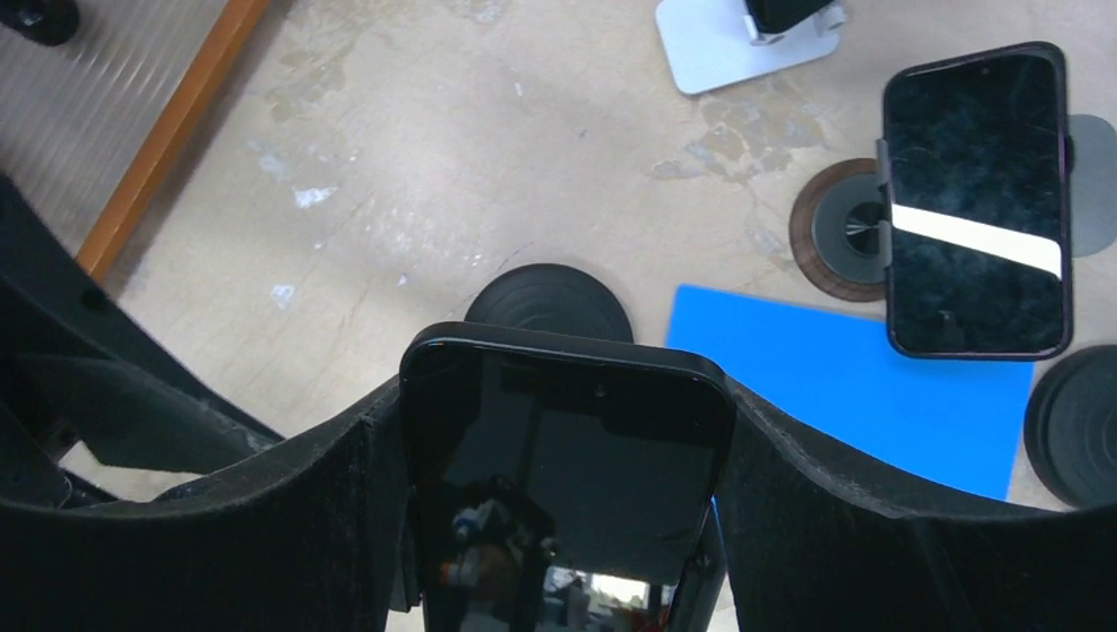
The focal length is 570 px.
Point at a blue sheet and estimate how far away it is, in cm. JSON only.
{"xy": [929, 414], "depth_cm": 36.6}
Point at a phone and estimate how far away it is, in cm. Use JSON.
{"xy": [975, 148], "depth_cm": 27.7}
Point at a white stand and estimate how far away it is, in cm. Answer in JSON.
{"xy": [723, 53], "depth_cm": 37.3}
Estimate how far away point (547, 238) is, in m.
0.385
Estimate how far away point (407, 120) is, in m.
0.388
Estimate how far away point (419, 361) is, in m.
0.122
